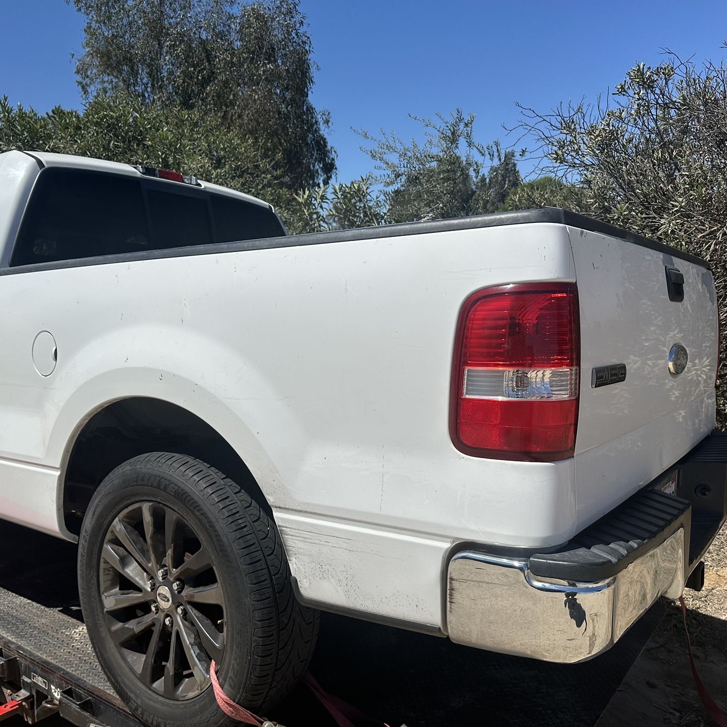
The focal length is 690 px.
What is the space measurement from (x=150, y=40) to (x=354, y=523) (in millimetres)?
21250

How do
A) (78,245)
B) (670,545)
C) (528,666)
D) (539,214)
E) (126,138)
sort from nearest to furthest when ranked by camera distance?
1. (539,214)
2. (670,545)
3. (528,666)
4. (78,245)
5. (126,138)

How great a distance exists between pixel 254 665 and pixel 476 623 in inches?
26.8

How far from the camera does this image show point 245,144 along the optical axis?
1284 centimetres

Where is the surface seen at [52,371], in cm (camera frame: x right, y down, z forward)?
(-111, 3, 247)

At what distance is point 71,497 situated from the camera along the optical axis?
2.77 meters

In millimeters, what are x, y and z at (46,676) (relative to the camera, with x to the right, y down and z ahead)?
(-1063, 1051, 2314)

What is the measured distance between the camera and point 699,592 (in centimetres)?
396

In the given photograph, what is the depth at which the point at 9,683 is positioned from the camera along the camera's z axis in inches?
98.6

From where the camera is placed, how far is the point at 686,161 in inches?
222

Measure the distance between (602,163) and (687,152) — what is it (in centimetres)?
76

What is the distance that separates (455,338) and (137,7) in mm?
21745

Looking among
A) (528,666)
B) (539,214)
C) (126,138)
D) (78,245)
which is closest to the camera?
(539,214)

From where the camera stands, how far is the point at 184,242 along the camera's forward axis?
3896mm

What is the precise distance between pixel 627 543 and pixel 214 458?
1294mm

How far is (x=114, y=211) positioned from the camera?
3.55 m

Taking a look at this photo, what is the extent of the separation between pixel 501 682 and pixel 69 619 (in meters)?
1.74

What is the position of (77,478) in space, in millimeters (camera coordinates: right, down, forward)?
(-1114, 449, 2688)

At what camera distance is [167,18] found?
19812mm

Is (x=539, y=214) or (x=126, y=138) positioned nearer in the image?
(x=539, y=214)

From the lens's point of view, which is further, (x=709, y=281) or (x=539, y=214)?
(x=709, y=281)

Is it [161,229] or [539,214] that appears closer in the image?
[539,214]

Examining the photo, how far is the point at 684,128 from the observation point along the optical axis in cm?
598
